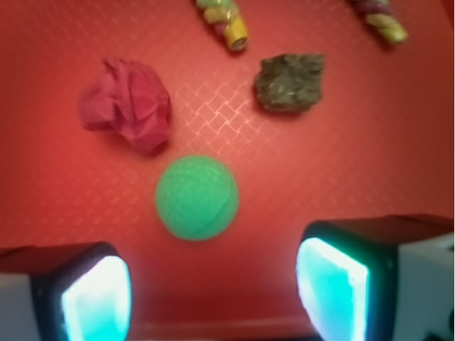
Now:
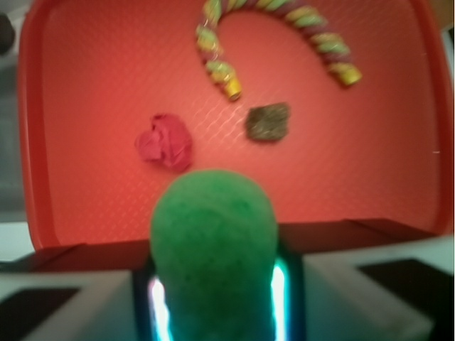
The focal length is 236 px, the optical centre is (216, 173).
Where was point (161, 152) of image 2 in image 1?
[114, 109]
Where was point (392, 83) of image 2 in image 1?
[439, 52]
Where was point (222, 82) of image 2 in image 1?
[221, 20]
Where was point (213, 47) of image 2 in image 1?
out of view
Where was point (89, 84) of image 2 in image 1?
[29, 29]
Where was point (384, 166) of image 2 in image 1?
[438, 158]
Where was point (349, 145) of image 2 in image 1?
[396, 127]
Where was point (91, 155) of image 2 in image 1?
[19, 128]
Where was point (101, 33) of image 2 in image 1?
out of view
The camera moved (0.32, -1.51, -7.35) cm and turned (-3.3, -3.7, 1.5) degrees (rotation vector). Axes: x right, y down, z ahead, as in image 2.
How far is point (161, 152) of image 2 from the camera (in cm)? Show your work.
Match in image 1: (114, 109)
Lens distortion: small
Without the rotation = (114, 109) rotated by (3.3, 3.7, -1.5) degrees = (128, 99)
Shift in y = 99 - 152 = -53 px
Pixels from centre = 99 - 173 = -74 px
Depth = (focal length × move down - pixels from centre × move ahead) / shift = (236 × (-1.51) - (-74) × (-7.35)) / (-53) = (-356.36 - 543.9) / (-53) = -900.26 / (-53) = 17.0 cm
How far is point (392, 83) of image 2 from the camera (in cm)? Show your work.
Match in image 1: (439, 52)
Lens distortion: too large to triangulate
Depth ≈ 20.0 cm
